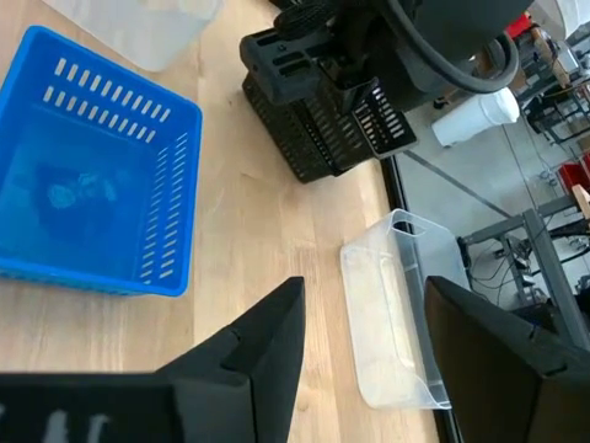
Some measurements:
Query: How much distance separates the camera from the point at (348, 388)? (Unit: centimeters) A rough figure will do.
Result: 37
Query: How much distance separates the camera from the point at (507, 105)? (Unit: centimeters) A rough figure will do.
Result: 284
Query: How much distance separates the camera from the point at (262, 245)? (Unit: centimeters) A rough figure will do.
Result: 37
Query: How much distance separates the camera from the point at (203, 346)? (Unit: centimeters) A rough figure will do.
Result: 7
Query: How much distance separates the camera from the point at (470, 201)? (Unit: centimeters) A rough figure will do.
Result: 319
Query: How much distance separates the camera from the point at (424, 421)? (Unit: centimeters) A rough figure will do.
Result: 43
